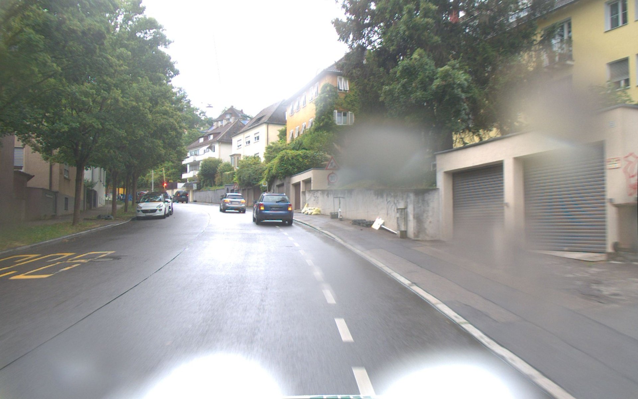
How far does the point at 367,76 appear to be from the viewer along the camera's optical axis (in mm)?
25324

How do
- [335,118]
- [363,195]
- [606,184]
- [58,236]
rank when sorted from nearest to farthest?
[606,184] → [58,236] → [363,195] → [335,118]

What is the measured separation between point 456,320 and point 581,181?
719 centimetres

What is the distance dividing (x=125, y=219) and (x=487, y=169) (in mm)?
22870

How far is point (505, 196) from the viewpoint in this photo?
46.8ft

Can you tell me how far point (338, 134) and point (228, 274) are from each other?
1719 inches

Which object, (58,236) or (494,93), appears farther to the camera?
(494,93)

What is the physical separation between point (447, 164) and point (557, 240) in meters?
4.79

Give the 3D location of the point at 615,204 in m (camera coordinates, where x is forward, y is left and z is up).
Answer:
(10.59, -5.75, -0.16)

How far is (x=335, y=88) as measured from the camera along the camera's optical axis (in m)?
53.6

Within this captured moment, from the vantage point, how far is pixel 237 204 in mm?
40972

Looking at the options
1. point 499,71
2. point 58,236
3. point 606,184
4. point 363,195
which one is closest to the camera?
point 606,184

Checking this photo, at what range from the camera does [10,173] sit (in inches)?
1014

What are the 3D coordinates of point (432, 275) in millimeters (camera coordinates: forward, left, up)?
(10188, -2050, -1424)

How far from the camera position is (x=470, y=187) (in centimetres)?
1633

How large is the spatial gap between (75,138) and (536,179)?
56.8ft

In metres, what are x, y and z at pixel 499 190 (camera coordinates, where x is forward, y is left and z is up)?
(15.03, -4.92, 0.15)

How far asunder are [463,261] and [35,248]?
11.8 meters

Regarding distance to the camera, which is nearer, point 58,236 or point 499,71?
point 58,236

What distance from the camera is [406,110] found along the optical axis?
19.8 meters

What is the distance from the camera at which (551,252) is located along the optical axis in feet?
41.2

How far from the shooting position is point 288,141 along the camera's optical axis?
66.2 metres

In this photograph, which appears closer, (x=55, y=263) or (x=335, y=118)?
(x=55, y=263)
